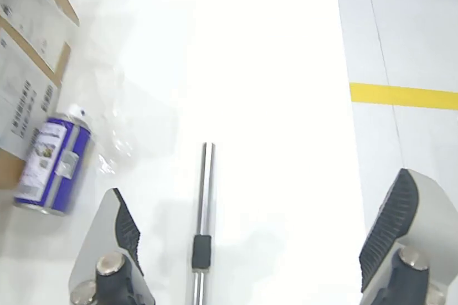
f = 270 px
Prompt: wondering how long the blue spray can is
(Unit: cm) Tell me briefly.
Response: Approximately 9.4 cm.

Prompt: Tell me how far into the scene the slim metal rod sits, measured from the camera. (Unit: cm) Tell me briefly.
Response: The depth is 29.2 cm.

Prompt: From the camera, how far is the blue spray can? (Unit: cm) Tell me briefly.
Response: Roughly 24.8 cm from the viewpoint.

